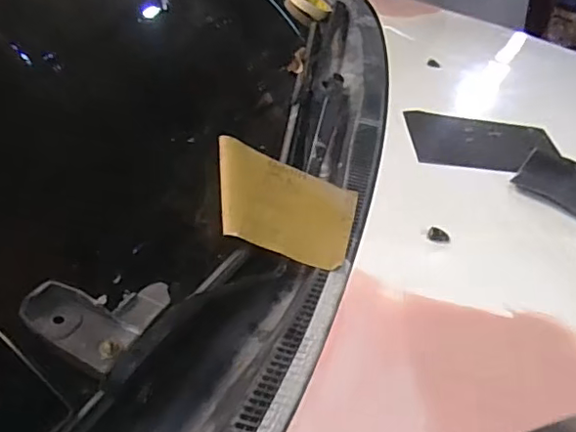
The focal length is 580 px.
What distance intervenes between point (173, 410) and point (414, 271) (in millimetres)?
280

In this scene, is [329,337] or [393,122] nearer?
[329,337]

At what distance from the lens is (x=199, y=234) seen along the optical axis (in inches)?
25.06

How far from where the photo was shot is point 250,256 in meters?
0.629

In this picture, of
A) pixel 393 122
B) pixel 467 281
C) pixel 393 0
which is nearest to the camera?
pixel 467 281

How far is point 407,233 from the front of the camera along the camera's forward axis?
658mm

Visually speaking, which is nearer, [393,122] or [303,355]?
[303,355]

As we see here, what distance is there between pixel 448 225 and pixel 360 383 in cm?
25.2

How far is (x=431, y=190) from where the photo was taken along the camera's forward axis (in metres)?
0.725

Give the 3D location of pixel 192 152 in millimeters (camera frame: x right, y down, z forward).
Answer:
(-116, -77, 710)

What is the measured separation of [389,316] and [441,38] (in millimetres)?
897

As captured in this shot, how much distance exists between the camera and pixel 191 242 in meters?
0.625

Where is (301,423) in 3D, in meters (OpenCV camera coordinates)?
(0.011, 0.167, 0.468)

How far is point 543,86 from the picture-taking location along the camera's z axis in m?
1.220

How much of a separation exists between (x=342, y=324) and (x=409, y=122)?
1.387 feet

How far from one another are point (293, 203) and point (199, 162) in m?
0.127

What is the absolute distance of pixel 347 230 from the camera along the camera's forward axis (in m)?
0.665

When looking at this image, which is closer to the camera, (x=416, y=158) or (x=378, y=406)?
(x=378, y=406)

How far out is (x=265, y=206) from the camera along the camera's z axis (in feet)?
2.149

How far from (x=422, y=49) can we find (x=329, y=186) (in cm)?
63.0

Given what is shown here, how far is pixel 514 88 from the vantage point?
122.7 cm

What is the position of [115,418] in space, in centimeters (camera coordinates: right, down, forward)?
(-13.5, 15.9, 46.2)

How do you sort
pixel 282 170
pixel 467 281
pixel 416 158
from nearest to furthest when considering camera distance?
pixel 467 281 < pixel 282 170 < pixel 416 158
